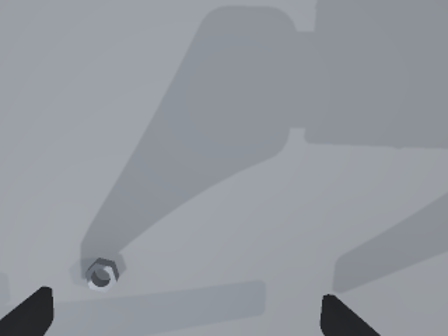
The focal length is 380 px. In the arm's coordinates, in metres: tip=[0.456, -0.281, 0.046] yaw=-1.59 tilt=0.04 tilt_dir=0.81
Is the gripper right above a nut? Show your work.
Nut: pixel (103, 283)
Spot straight below the gripper: (187, 286)
Gap right in the image: about -0.029 m
Gap up in the image: about 0.000 m
Image right, in the arm's axes = (cos(yaw), sin(yaw)) = (cos(-1.59), sin(-1.59)) = (-0.019, -1.000)
Image up, in the arm's axes = (-sin(yaw), cos(yaw)) = (1.000, -0.019)
Move = gap right * image right + gap up * image up = -0.029 * (-0.019, -1.000) + 0.000 * (1.000, -0.019) = (0.001, 0.029) m
New position = tip + move = (0.456, -0.281) + (0.001, 0.029) = (0.457, -0.252) m
Length of the move = sqrt(0.001^2 + 0.029^2) = 0.029 m
Lined up (within 0.02 m)? 0.029 >= 0.02, so no
